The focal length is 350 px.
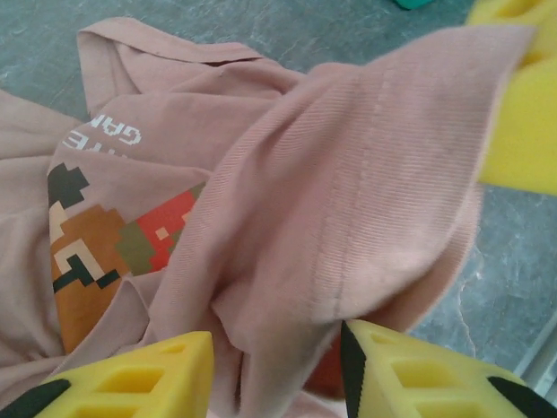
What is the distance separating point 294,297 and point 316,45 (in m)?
0.367

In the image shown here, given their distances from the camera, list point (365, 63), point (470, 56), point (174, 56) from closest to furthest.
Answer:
point (470, 56) → point (174, 56) → point (365, 63)

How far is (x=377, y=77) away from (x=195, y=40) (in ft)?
1.087

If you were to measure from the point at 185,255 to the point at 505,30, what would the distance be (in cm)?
9.2

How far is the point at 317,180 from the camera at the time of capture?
85mm

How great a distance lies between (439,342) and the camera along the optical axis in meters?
0.300

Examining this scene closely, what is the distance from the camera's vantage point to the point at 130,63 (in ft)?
1.003

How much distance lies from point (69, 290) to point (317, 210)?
7.78 inches

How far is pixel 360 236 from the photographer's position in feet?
0.254

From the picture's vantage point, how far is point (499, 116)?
0.059 m

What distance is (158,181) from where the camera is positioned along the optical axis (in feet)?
0.794

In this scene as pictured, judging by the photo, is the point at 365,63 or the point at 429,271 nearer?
the point at 429,271

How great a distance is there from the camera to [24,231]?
0.710ft

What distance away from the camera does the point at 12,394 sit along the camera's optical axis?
0.198 metres

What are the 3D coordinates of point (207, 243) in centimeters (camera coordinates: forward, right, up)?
(10.1, -2.0, -1.0)

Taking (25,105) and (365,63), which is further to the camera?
(365,63)

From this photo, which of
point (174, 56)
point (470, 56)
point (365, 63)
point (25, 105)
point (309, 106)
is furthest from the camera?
point (365, 63)

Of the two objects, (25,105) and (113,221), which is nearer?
(113,221)

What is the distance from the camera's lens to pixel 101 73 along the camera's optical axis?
1.010 feet

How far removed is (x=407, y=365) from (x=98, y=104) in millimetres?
315

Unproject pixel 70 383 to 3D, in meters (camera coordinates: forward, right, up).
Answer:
(0.063, -0.038, -0.032)

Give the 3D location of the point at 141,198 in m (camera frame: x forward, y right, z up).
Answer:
(0.237, -0.093, 0.007)

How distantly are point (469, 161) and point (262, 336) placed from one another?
0.068 meters
